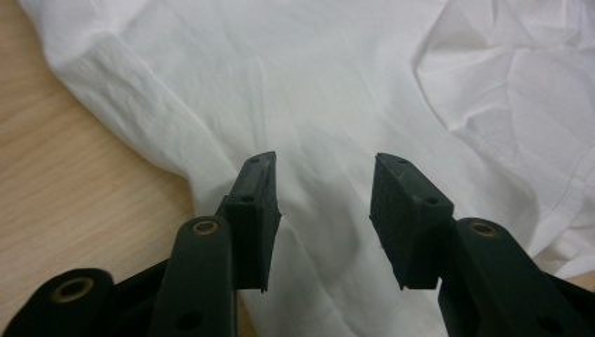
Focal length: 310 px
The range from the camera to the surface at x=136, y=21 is 17.6 centimeters.
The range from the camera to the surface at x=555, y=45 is 26.1 centimeters.
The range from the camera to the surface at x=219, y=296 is 5.3 centimeters.
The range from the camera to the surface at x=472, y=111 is 20.9 centimeters.
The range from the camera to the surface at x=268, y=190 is 9.2 centimeters.
